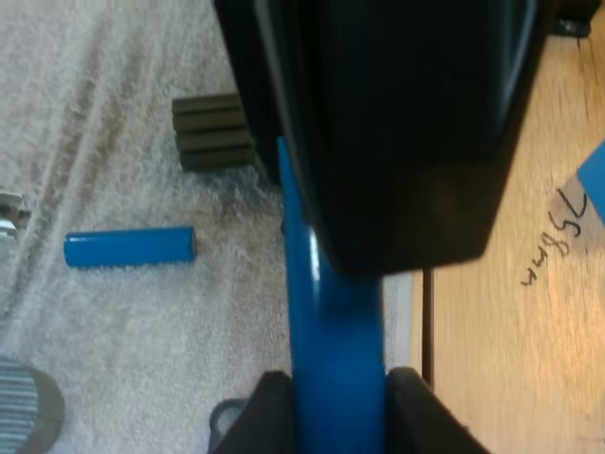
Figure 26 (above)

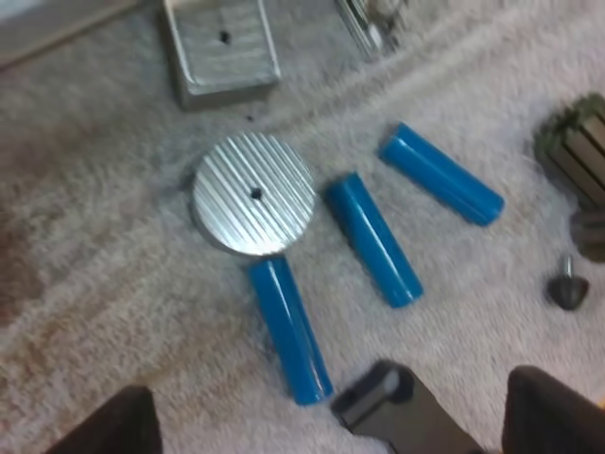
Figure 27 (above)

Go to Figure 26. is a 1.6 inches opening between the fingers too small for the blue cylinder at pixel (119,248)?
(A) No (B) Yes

A

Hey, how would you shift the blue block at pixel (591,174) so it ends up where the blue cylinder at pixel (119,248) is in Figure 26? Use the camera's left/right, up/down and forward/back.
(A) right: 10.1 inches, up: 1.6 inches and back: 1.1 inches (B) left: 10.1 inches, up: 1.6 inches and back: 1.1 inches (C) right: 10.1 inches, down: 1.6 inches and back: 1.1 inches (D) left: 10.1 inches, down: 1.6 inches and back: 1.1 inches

D

